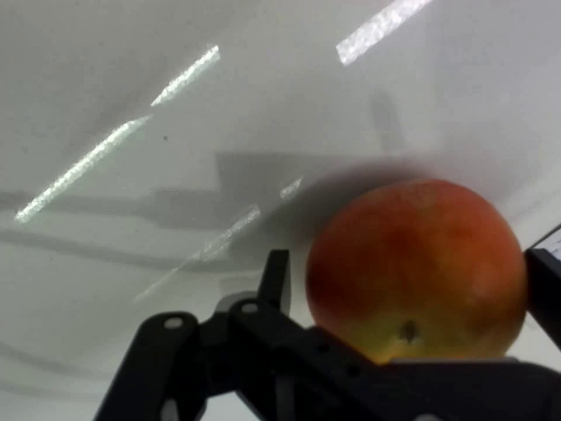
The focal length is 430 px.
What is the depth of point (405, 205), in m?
0.136
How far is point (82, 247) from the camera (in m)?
0.164
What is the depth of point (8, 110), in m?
0.137
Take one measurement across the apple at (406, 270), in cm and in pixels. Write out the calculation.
Actual span ≈ 7.1 cm
Opposite edges: (306, 276), (524, 265)
Apparent span = sqrt((524 - 306)^2 + (276 - 265)^2) = 218 px
